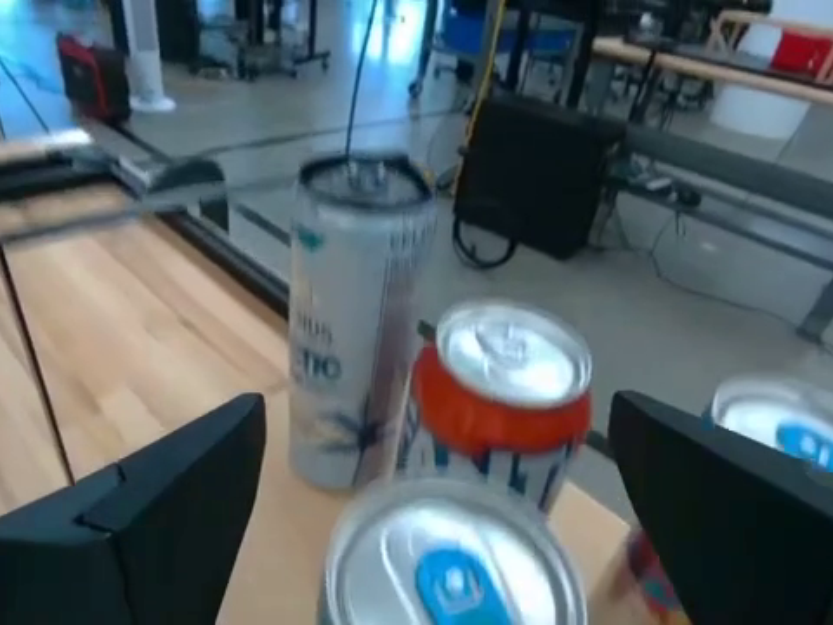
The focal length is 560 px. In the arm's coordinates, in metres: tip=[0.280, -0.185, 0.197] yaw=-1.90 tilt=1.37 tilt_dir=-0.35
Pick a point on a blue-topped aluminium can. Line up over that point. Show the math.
Blue-topped aluminium can: pixel (446, 565)
Where the gripper would land: (423, 516)
Gap right in the picture: about 0.004 m
Gap up in the picture: about -0.012 m
Picture right, in the arm's axes = (cos(yaw), sin(yaw)) = (cos(-1.90), sin(-1.90)) = (-0.323, -0.946)
Picture up, in the arm's axes = (-sin(yaw), cos(yaw)) = (0.946, -0.323)
Move = gap right * picture right + gap up * picture up = 0.004 * (-0.323, -0.946) + (-0.012) * (0.946, -0.323) = (-0.013, 0.000) m
Goal = tip + move = (0.280, -0.185) + (-0.013, 0.000) = (0.267, -0.185) m
Distance to move = sqrt((-0.013)^2 + 0.000^2) = 0.013 m
Lined up to begin with (within 0.02 m)? 0.013 < 0.02, so yes
